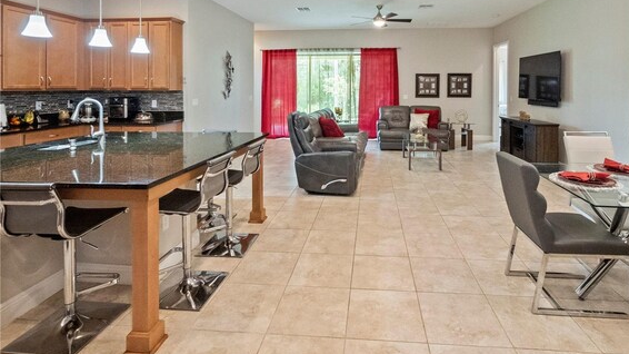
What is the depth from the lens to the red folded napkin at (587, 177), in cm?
239.9
